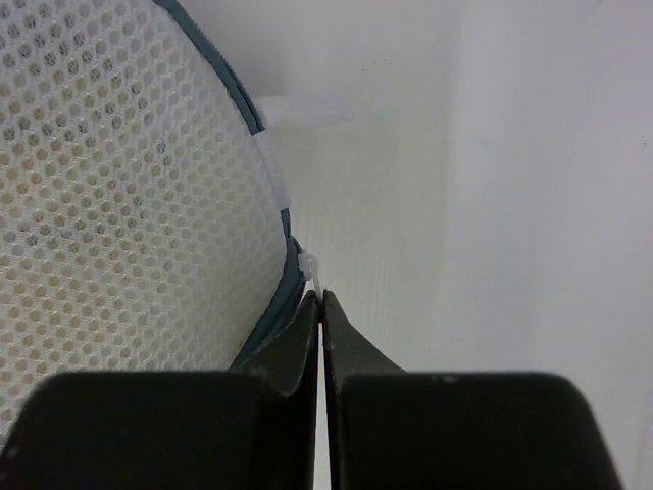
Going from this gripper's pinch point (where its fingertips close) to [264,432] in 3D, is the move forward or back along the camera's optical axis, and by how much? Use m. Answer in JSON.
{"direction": "back", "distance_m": 0.110}

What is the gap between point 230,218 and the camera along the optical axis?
145mm

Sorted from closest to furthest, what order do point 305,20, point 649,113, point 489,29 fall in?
point 305,20 → point 489,29 → point 649,113

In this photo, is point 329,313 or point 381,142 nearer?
point 329,313

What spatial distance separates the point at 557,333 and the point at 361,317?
0.465 ft

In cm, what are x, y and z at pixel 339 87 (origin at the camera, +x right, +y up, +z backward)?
(0.8, 8.6, -21.5)

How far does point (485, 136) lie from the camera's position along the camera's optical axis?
0.24 m

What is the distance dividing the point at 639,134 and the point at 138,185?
309 mm

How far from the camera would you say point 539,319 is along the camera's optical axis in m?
0.26

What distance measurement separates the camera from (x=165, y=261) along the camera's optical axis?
0.452 ft

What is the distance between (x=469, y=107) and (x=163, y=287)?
0.20m

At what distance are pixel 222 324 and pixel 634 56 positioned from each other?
0.30 meters

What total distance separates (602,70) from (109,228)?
11.69 inches

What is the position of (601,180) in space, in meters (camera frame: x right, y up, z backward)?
(0.184, 0.044, -0.262)

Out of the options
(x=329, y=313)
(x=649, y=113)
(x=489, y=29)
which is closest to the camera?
(x=329, y=313)

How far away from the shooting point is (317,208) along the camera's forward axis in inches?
8.65

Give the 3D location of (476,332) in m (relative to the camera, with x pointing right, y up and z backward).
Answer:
(0.097, -0.055, -0.253)

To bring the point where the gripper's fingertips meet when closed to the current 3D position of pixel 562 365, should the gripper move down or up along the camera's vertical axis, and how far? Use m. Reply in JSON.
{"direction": "down", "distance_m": 0.062}

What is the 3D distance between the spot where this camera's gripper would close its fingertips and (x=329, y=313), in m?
0.03

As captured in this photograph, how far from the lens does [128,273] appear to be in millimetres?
133

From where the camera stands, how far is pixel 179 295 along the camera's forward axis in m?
0.14

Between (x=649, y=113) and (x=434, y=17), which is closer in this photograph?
(x=434, y=17)

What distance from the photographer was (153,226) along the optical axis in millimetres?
135

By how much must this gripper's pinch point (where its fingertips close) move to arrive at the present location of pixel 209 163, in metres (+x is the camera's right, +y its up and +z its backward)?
(-0.039, 0.050, 0.008)

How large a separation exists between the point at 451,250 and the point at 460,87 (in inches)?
3.78

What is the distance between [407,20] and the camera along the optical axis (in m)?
0.22
